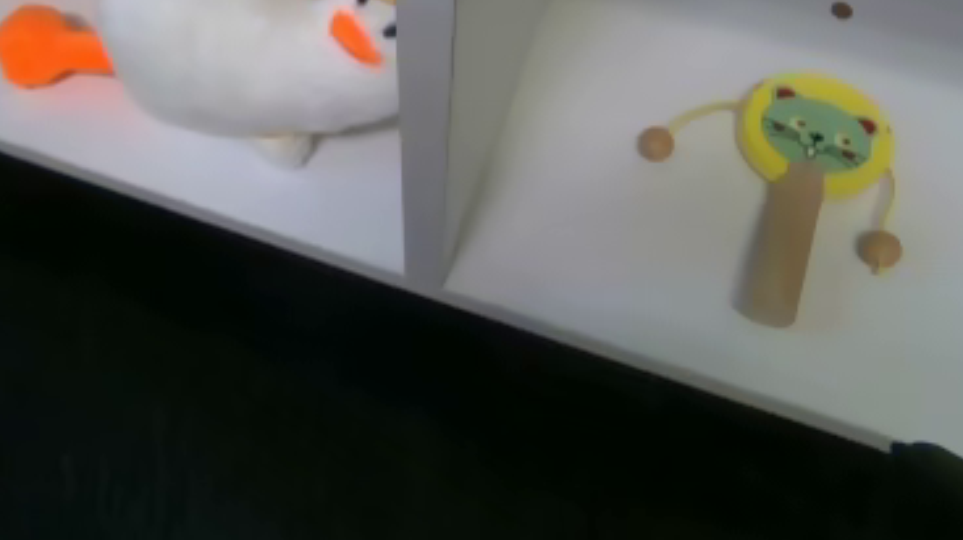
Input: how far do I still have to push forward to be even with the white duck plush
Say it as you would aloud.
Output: Seven inches
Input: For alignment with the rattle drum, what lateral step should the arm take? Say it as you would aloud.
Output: Six inches to the right
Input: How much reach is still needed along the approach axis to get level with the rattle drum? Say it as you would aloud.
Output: Eight inches
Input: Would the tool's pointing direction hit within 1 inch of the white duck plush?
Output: No
